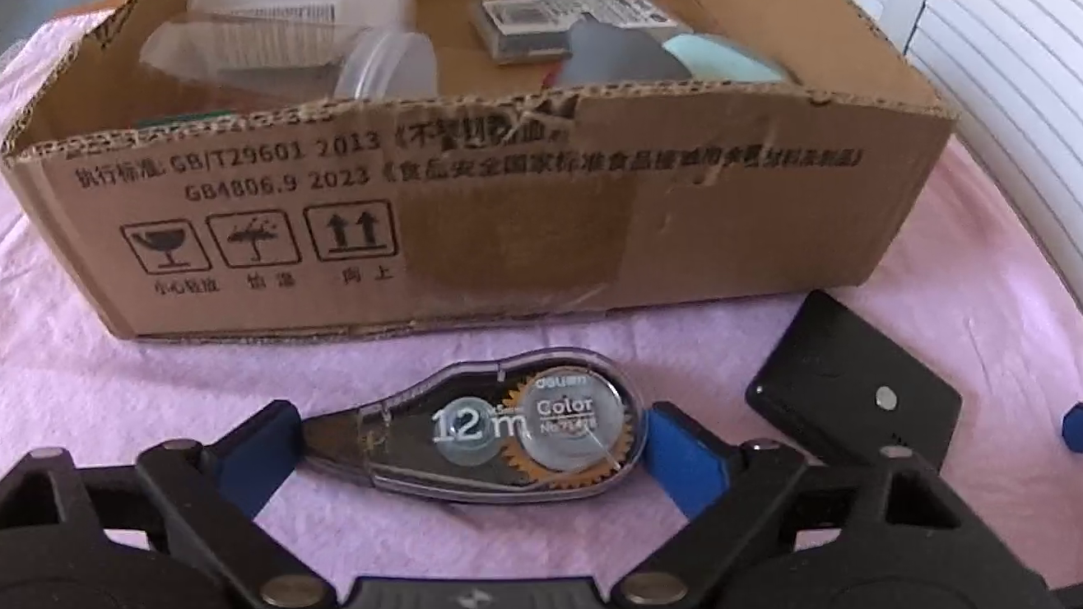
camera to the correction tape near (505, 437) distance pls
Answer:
5.4 in
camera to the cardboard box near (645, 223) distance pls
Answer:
5.6 in
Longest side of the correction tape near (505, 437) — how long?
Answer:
3.1 in
